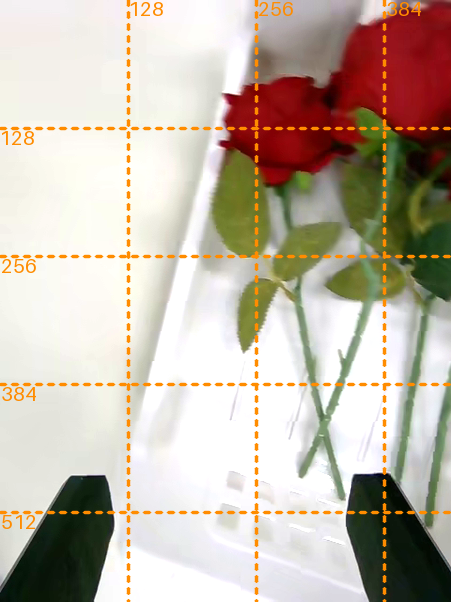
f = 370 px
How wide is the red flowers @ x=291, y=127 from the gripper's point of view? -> 6.4 centimetres
